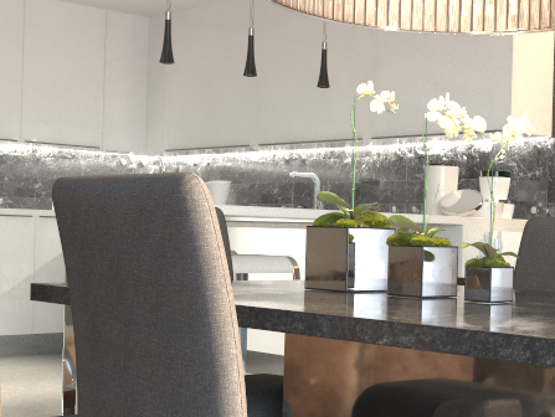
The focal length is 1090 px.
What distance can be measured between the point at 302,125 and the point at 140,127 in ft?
6.20

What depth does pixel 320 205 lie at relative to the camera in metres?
7.20

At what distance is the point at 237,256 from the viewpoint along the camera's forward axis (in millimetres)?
4228

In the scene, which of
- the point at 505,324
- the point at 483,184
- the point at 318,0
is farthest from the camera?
the point at 483,184

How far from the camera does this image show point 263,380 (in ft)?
9.90

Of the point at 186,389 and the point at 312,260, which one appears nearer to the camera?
the point at 186,389

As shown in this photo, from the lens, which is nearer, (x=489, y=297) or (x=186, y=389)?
(x=186, y=389)

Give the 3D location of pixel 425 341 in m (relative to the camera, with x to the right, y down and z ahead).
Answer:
(0.22, 0.20, 1.64)

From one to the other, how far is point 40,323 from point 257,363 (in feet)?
5.81

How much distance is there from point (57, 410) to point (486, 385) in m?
3.76

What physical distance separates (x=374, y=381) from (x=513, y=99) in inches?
143

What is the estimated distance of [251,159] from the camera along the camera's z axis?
26.7ft

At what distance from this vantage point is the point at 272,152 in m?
7.94

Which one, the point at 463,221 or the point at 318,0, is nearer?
the point at 318,0

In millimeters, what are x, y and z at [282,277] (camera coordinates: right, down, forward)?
(35, 416, 6690)

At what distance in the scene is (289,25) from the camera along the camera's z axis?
730cm

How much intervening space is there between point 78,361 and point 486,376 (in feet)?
2.80

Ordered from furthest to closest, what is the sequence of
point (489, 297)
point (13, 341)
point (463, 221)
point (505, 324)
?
1. point (13, 341)
2. point (463, 221)
3. point (489, 297)
4. point (505, 324)

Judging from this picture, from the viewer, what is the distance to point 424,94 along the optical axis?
6.28 m

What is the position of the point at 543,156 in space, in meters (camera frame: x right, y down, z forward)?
(1.47, -0.29, 5.96)

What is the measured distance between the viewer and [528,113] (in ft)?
19.1

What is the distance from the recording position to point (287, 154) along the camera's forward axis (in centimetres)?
781

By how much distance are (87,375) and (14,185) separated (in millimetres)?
6975
